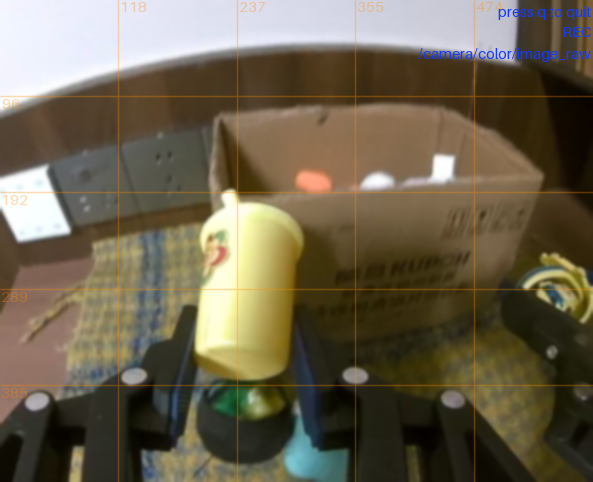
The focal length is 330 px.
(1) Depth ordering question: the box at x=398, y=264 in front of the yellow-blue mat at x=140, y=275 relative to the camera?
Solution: Yes
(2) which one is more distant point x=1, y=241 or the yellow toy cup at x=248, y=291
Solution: point x=1, y=241
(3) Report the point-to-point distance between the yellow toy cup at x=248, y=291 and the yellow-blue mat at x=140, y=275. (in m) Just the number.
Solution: 0.270
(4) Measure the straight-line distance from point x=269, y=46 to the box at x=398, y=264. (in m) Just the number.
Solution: 0.244
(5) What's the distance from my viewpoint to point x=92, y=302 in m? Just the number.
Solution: 0.294
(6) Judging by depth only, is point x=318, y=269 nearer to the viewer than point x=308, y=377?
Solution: No
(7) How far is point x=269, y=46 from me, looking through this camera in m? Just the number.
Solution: 0.293
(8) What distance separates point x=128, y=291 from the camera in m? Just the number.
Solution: 0.308
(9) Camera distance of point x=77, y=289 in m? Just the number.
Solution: 0.317
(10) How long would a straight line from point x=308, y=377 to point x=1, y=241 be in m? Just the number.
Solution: 0.450
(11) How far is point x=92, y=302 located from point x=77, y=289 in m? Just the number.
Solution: 0.046
